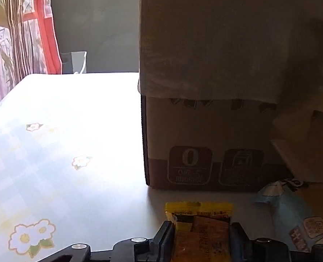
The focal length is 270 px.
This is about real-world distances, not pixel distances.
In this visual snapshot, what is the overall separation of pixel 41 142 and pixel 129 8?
119.9 centimetres

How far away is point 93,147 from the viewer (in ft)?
0.993

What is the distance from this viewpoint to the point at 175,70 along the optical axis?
180mm

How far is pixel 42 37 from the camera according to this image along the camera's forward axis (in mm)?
640

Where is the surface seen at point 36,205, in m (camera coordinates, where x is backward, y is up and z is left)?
(-0.229, -0.065, 0.120)

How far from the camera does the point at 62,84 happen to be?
0.462 meters

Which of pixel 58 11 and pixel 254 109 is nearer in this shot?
pixel 254 109

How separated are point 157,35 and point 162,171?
11.6cm

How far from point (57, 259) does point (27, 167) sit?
0.717ft

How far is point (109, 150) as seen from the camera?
0.298 m

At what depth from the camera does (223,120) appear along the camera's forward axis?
0.654 feet

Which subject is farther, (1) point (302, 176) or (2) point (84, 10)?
(2) point (84, 10)

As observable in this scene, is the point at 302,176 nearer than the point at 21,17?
Yes

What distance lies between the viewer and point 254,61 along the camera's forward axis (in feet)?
0.558

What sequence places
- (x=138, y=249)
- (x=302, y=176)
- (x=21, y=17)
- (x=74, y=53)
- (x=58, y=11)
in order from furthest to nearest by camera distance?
(x=58, y=11), (x=74, y=53), (x=21, y=17), (x=302, y=176), (x=138, y=249)

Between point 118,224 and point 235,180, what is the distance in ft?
0.356

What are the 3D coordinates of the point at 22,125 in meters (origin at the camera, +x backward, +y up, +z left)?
(-0.346, 0.013, 0.194)

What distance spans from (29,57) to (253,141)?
22.79 inches

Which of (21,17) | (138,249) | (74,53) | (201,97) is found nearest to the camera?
(138,249)

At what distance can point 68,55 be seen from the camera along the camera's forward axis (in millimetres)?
1064

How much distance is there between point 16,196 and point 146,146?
14.3 centimetres

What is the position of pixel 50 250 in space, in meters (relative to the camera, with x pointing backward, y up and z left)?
(-0.191, -0.091, 0.093)

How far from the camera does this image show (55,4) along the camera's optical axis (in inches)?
48.99
